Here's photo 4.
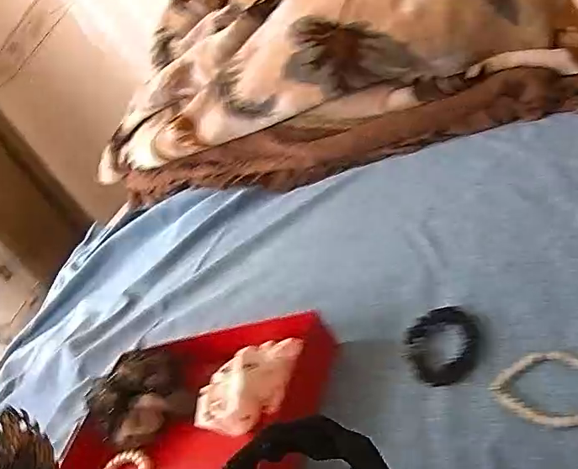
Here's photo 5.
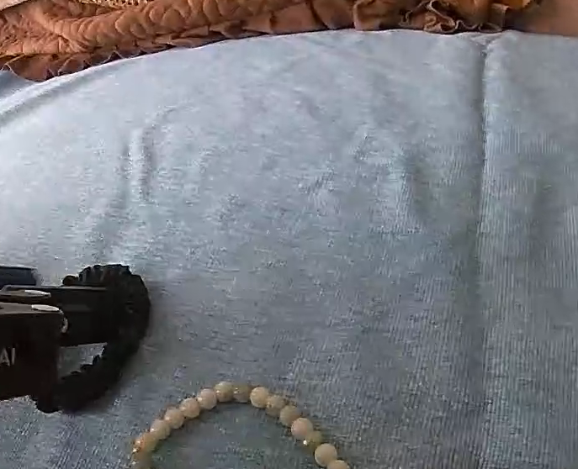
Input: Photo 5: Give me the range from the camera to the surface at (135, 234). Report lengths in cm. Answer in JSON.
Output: {"answer_cm": 21.1}
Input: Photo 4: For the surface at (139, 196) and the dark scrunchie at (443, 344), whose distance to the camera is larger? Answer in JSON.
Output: {"answer": "surface at (139, 196)"}
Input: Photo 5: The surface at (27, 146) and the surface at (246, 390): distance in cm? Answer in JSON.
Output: {"answer_cm": 27.2}
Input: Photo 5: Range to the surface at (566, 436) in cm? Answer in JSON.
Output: {"answer_cm": 11.0}
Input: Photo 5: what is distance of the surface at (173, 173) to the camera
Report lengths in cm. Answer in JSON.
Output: {"answer_cm": 24.1}
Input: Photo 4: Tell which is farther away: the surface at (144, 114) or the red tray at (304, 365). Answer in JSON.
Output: {"answer": "surface at (144, 114)"}
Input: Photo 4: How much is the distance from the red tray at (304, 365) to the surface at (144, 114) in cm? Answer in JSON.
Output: {"answer_cm": 63.2}
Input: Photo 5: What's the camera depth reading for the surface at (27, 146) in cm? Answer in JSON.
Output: {"answer_cm": 32.3}
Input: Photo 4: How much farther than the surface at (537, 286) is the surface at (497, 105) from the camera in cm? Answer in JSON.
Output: {"answer_cm": 20.1}
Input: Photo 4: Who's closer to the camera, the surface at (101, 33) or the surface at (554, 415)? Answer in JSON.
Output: {"answer": "surface at (554, 415)"}
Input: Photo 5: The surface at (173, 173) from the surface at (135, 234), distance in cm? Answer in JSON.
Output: {"answer_cm": 4.2}
